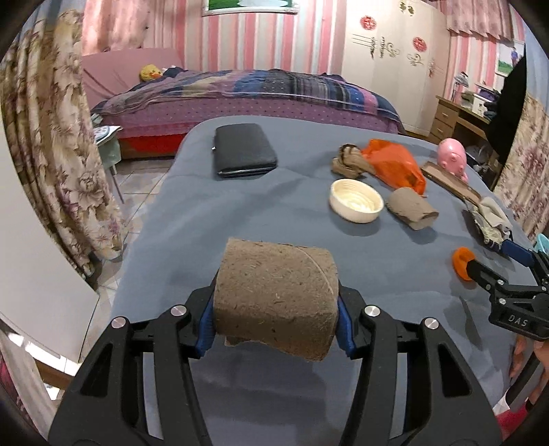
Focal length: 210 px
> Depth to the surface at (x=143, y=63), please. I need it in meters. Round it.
Around 1.52 m
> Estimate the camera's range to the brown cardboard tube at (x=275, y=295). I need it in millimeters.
Around 85 mm
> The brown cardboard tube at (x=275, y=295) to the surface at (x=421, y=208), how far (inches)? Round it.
Around 8 in
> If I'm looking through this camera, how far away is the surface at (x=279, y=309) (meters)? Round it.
Around 0.08 m
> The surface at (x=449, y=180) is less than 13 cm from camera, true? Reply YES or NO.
NO
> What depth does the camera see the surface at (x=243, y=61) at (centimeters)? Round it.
Around 239 cm
